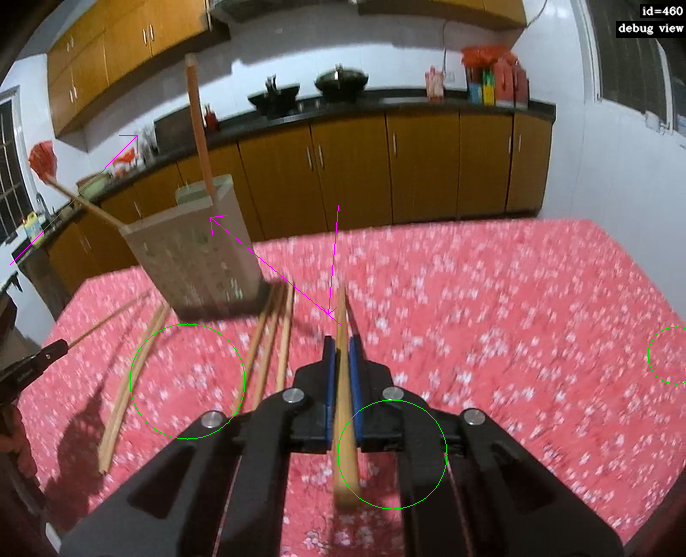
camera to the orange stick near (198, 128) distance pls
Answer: From the viewpoint of this photo, the orange stick near (198, 128) is 5.4 inches away.
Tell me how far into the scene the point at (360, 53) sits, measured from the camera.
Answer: As far as I can tell, the point at (360, 53) is 50.0 inches from the camera.
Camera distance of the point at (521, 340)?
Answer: The distance between the lens and the point at (521, 340) is 8.3 inches.
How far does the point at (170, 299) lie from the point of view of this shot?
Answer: The scene depth at the point at (170, 299) is 10.7 inches.
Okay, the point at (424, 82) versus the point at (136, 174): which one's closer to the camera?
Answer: Weighing the point at (424, 82) against the point at (136, 174) for camera distance, the nearer is the point at (136, 174).
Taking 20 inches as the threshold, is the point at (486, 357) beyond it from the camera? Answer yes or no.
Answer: No.
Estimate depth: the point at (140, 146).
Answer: Looking through the camera, the point at (140, 146) is about 53.8 inches away.
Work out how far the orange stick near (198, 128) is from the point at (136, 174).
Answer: The 3D distance between the orange stick near (198, 128) and the point at (136, 174) comes to 61.9 inches.
